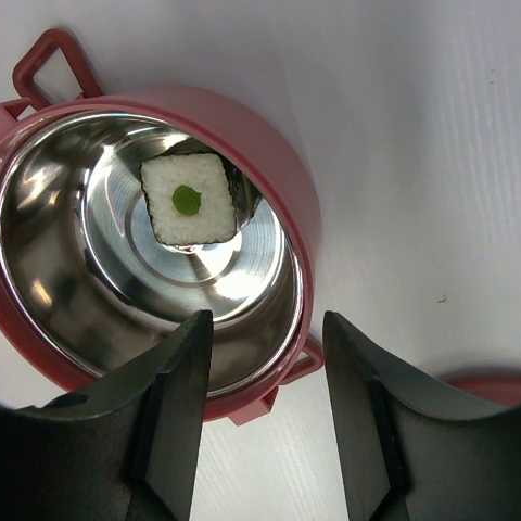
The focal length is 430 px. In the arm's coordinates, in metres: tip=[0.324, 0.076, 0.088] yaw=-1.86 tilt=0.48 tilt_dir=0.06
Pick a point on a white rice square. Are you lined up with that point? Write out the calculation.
White rice square: at (200, 173)
Where the gripper would land: (293, 244)
Gap right in the picture ≈ -0.038 m
Gap up in the picture ≈ 0.040 m
Picture right, in the arm's axes = (cos(yaw), sin(yaw)) = (cos(-1.86), sin(-1.86)) = (-0.285, -0.958)
Picture up, in the arm's axes = (-sin(yaw), cos(yaw)) = (0.958, -0.285)
Move = gap right × picture right + gap up × picture up = -0.038 × (-0.285, -0.958) + 0.040 × (0.958, -0.285) = (0.049, 0.025) m
Target = tip + move = (0.324, 0.076) + (0.049, 0.025) = (0.373, 0.101) m
Distance to move = √(0.049² + 0.025²) = 0.055 m
Lined up (within 0.02 m)? 0.055 ≥ 0.02, so no
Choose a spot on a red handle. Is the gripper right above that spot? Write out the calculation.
Red handle: at (55, 38)
Where the gripper would land: (293, 244)
Gap right in the picture ≈ -0.110 m
Gap up in the picture ≈ 0.095 m
Picture right, in the arm's axes = (cos(yaw), sin(yaw)) = (cos(-1.86), sin(-1.86)) = (-0.285, -0.958)
Picture up, in the arm's axes = (-sin(yaw), cos(yaw)) = (0.958, -0.285)
Move = gap right × picture right + gap up × picture up = -0.110 × (-0.285, -0.958) + 0.095 × (0.958, -0.285) = (0.122, 0.078) m
Target = tip + move = (0.324, 0.076) + (0.122, 0.078) = (0.446, 0.154) m
Distance to move = √(0.122² + 0.078²) = 0.145 m
Lined up (within 0.02 m)? 0.145 ≥ 0.02, so no
